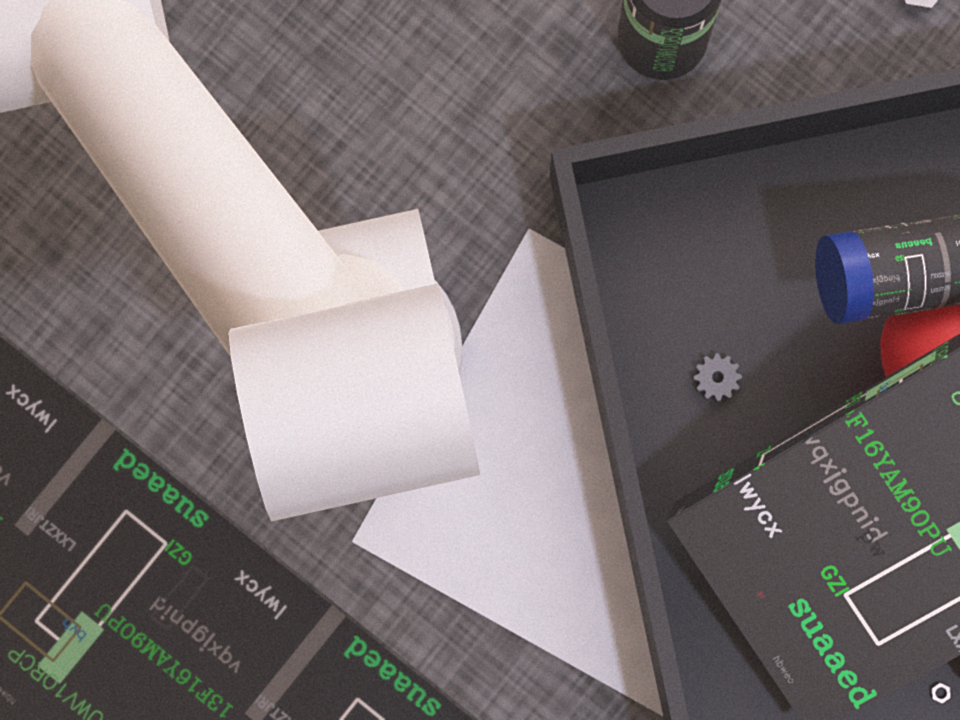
Q: distance camera pixel (777, 522)
A) 9.4 ft
B) 4.9 ft
C) 2.5 ft
A: B
Q: What is the distance between the camera and the gear @ (717, 368)?
A) 5.2 ft
B) 2.6 ft
A: A
Q: Estimate the depth separation of pixel (119, 585) relative to pixel (651, 8).
A) 2.9 ft
B) 1.4 ft
A: A
Q: Could you tell me how far apart pixel (651, 8) and pixel (274, 562) really are?
A) 1.8 ft
B) 3.3 ft
A: B
Q: Quick check: how far is pixel (119, 585) from the gear @ (717, 368)?
A) 0.7 ft
B) 1.5 ft
C) 3.0 ft
D) 6.1 ft
A: C
